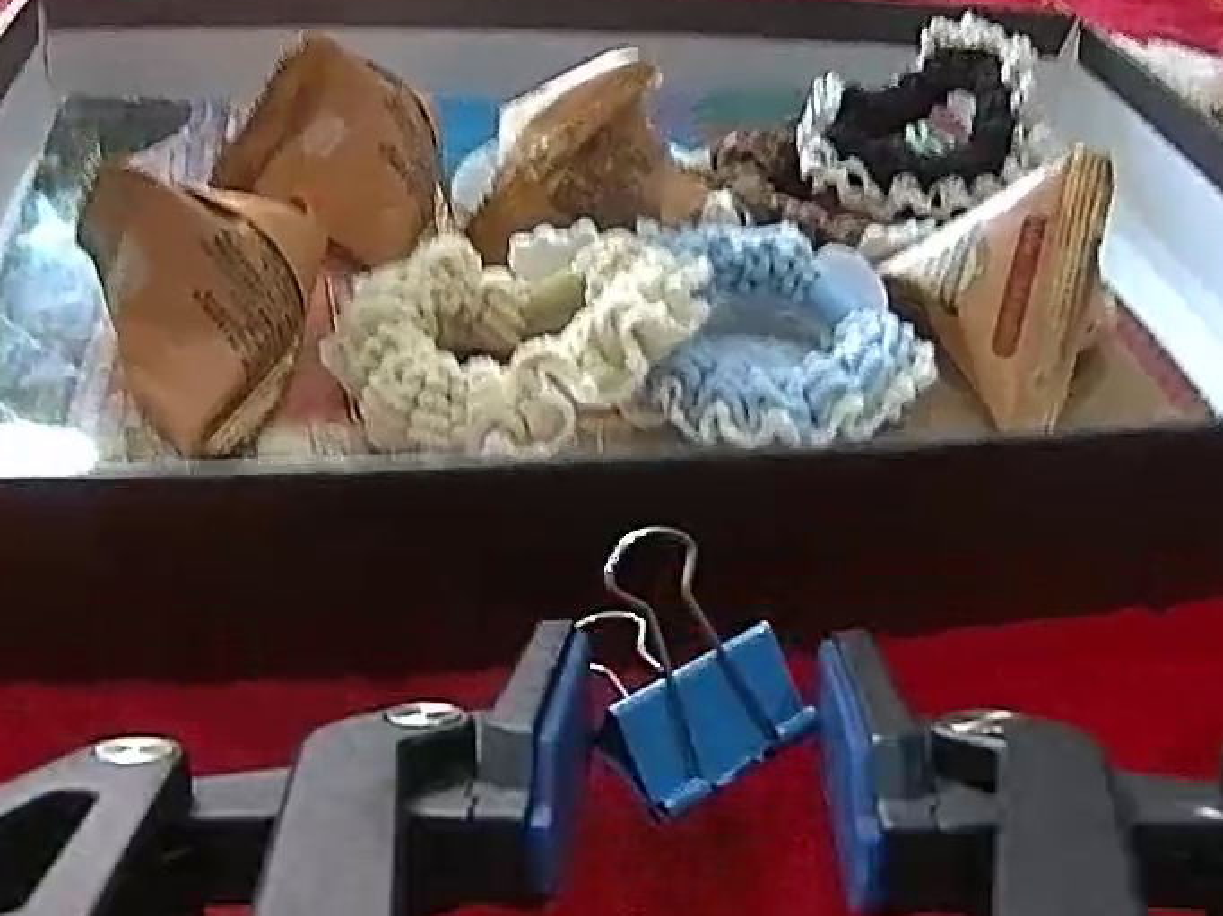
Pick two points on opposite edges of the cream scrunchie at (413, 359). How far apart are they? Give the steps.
Real size ≈ 6.8 cm
Opposite edges: (321, 343), (680, 343)
Size in pixels = 680 - 321 = 359 px
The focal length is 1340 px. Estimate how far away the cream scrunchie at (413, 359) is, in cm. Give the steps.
Depth = focal length * real size / size in pixels = 1340 * 6.8 / 359 = 25.4 cm
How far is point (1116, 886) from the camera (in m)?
0.075
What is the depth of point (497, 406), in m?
0.228
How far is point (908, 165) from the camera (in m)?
0.315
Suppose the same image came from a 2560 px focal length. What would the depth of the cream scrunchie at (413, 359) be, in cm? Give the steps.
Depth = focal length * real size / size in pixels = 2560 * 6.8 / 359 = 48.5 cm
